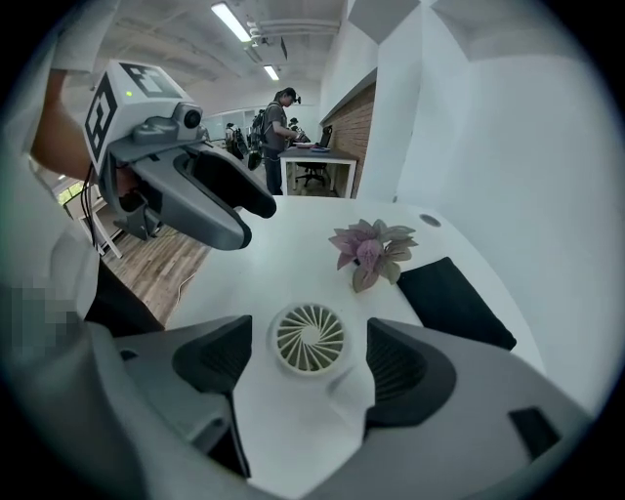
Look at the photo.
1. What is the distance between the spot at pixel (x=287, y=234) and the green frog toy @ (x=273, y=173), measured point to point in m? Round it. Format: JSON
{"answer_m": null}
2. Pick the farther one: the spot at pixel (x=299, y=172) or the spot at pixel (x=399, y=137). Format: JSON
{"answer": "spot at pixel (x=299, y=172)"}
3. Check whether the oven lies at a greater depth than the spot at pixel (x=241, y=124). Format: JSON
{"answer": null}
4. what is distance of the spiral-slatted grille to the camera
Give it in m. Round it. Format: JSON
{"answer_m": 0.10}
